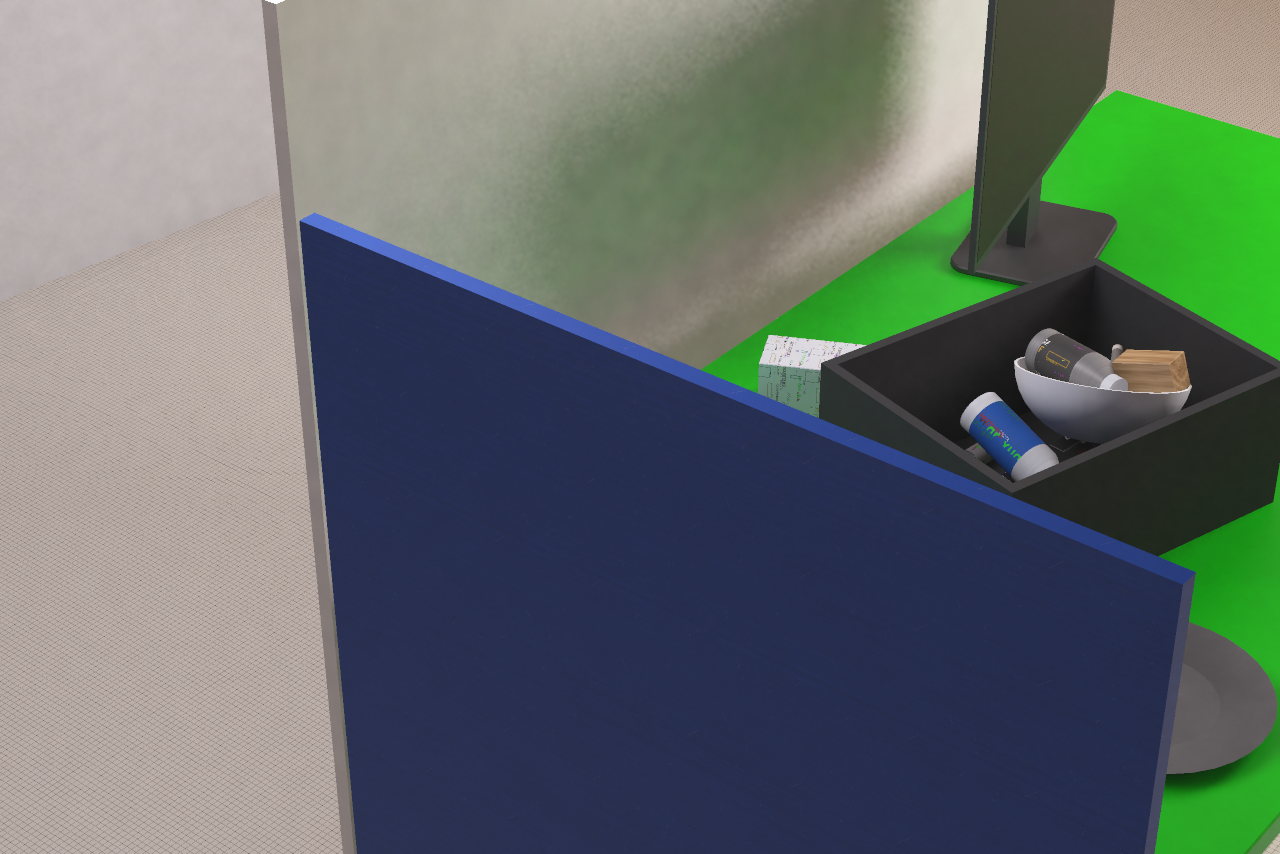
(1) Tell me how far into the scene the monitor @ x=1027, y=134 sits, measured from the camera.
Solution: Depth: 2.96 meters.
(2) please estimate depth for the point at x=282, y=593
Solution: It's roughly 4.09 meters from the lens.
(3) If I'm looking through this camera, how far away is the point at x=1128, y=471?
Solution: The camera is 2.47 meters from the point at x=1128, y=471.
